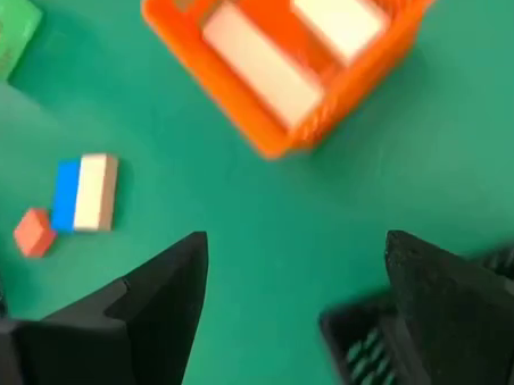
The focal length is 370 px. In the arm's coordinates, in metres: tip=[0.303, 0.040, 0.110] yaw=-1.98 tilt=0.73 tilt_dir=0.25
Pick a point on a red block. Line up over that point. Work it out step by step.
Red block: at (34, 235)
Where the gripper would land: (374, 250)
Error right in the picture: about -0.281 m
Error up in the picture: about 0.014 m
Picture right, in the arm's axes = (cos(yaw), sin(yaw)) = (cos(-1.98), sin(-1.98)) = (-0.398, -0.917)
Picture up, in the arm's axes = (-sin(yaw), cos(yaw)) = (0.917, -0.398)
Move = error right * picture right + error up * picture up = -0.281 * (-0.398, -0.917) + 0.014 * (0.917, -0.398) = (0.125, 0.252) m
Goal = tip + move = (0.303, 0.040) + (0.125, 0.252) = (0.428, 0.292) m
Length of the move = sqrt(0.125^2 + 0.252^2) = 0.281 m
Lined up before the move (within 0.02 m)? 0.281 >= 0.02, so no
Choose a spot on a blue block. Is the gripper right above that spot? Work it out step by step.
Blue block: at (67, 175)
Where the gripper would land: (374, 250)
Error right in the picture: about -0.246 m
Error up in the picture: about 0.064 m
Picture right, in the arm's axes = (cos(yaw), sin(yaw)) = (cos(-1.98), sin(-1.98)) = (-0.398, -0.917)
Picture up, in the arm's axes = (-sin(yaw), cos(yaw)) = (0.917, -0.398)
Move = error right * picture right + error up * picture up = -0.246 * (-0.398, -0.917) + 0.064 * (0.917, -0.398) = (0.157, 0.200) m
Goal = tip + move = (0.303, 0.040) + (0.157, 0.200) = (0.460, 0.240) m
Length of the move = sqrt(0.157^2 + 0.200^2) = 0.254 m
Lined up (within 0.02 m)? 0.254 >= 0.02, so no
